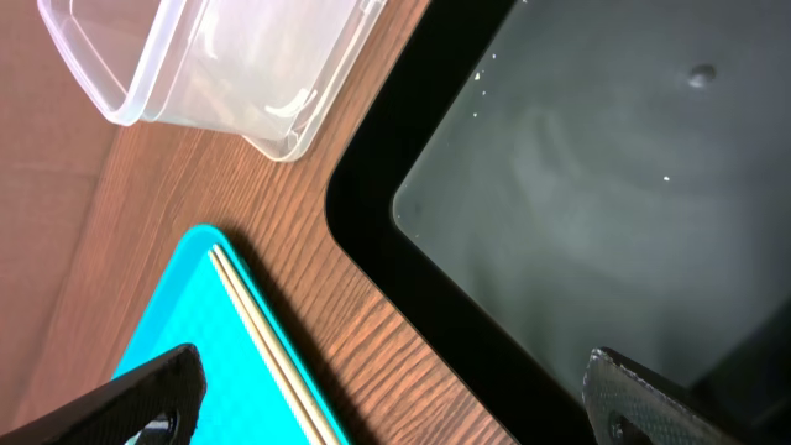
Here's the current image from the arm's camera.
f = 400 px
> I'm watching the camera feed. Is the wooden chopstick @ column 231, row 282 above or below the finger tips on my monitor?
Above
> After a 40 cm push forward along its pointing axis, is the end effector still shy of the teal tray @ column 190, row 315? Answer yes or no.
No
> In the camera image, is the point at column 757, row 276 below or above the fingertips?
Above
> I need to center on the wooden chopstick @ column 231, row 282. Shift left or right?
Left
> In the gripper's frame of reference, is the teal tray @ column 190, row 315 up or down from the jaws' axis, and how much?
Down: 13.6 cm
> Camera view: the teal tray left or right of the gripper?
Left
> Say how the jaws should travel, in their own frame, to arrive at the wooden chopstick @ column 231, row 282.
Left: 11.6 cm, down: 8.8 cm, forward: 17.0 cm
